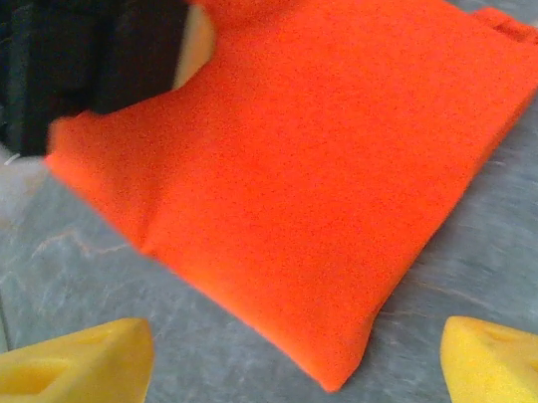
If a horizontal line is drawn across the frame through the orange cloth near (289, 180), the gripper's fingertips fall below it.
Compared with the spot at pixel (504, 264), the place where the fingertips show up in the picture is lower.
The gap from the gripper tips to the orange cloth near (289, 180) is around 10.3 centimeters.
